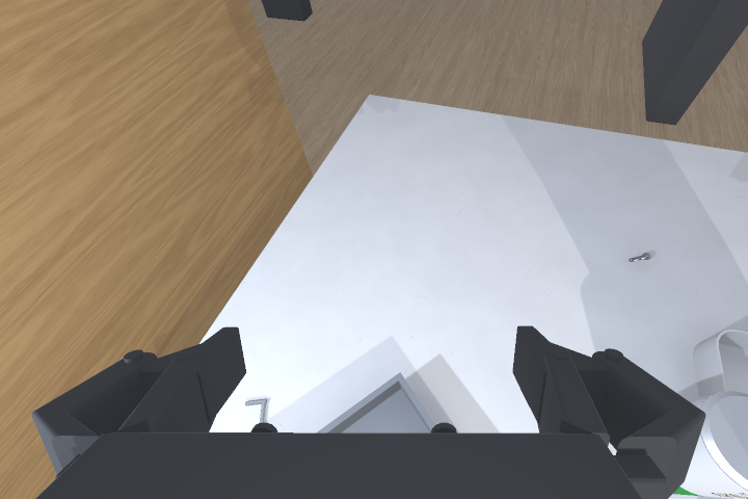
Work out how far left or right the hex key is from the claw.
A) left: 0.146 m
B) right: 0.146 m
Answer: A
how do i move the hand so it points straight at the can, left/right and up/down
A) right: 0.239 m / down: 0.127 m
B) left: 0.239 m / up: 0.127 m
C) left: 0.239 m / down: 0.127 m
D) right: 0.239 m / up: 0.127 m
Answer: A
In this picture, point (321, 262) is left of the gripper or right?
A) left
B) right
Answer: A
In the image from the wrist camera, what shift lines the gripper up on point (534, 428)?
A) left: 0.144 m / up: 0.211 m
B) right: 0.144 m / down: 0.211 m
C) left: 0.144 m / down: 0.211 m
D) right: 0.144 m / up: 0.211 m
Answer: B
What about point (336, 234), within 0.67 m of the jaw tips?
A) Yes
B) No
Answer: A
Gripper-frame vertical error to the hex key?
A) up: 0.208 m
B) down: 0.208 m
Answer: B
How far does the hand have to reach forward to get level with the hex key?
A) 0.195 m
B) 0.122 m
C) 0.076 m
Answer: A
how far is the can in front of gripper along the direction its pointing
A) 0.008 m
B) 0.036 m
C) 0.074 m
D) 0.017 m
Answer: C
